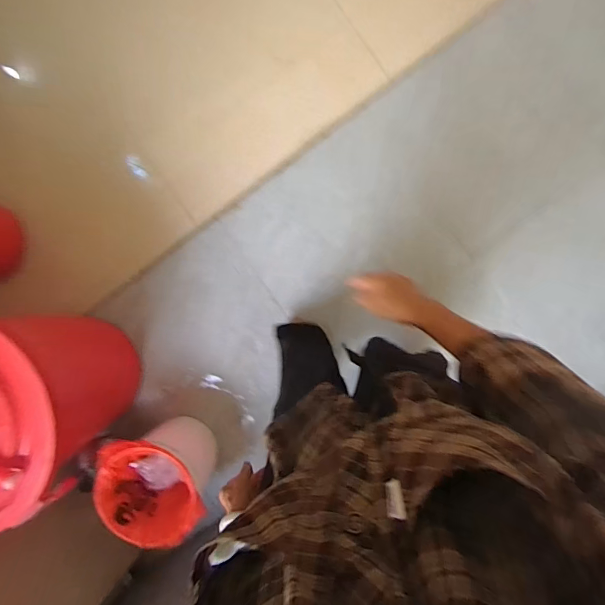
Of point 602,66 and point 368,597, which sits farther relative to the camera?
point 602,66

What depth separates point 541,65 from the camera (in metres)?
1.238

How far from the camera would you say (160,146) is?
1383 millimetres

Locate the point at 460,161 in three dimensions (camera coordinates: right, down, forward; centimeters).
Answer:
(48.3, -43.0, 121.8)

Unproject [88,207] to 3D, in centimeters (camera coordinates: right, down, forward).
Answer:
(-70.2, -31.2, 130.9)

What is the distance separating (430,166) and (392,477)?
1.133m

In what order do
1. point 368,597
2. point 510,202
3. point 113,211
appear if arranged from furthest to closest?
point 113,211 > point 510,202 > point 368,597

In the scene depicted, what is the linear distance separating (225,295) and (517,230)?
0.946 meters

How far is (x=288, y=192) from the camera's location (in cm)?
129.0

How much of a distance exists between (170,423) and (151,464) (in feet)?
0.499

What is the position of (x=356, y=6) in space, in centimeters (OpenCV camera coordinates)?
(21.5, -118.3, 159.0)

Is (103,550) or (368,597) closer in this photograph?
(368,597)

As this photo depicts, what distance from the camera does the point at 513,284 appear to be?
1239 millimetres

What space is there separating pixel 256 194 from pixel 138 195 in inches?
16.57

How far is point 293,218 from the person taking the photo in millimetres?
1296

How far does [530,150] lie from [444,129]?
290 millimetres

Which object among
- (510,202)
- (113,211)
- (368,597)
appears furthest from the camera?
(113,211)

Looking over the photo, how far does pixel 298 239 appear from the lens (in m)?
1.297

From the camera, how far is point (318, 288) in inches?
50.66

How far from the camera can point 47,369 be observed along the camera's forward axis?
1.038m

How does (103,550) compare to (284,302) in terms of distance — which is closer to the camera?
(284,302)

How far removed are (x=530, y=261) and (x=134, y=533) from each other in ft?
4.657

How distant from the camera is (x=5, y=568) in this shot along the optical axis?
1232 mm
